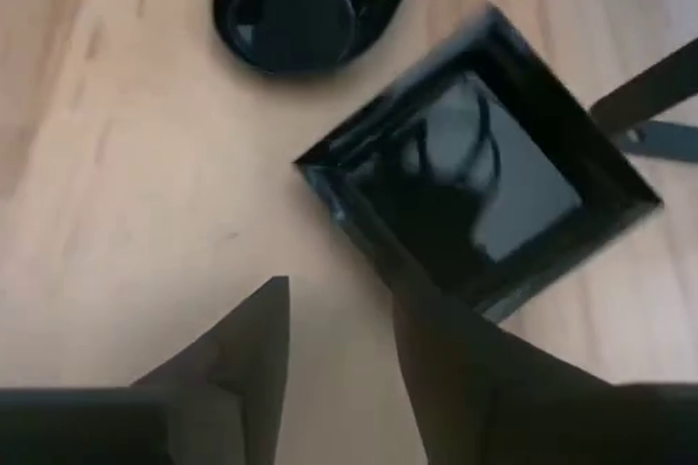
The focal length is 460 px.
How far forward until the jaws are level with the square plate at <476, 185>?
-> 0.015 meters.
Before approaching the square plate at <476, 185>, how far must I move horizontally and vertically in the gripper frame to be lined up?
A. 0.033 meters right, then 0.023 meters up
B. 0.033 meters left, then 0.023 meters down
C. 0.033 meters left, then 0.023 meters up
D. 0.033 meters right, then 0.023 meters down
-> A
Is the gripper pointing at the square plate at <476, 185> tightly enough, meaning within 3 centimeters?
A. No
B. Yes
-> A
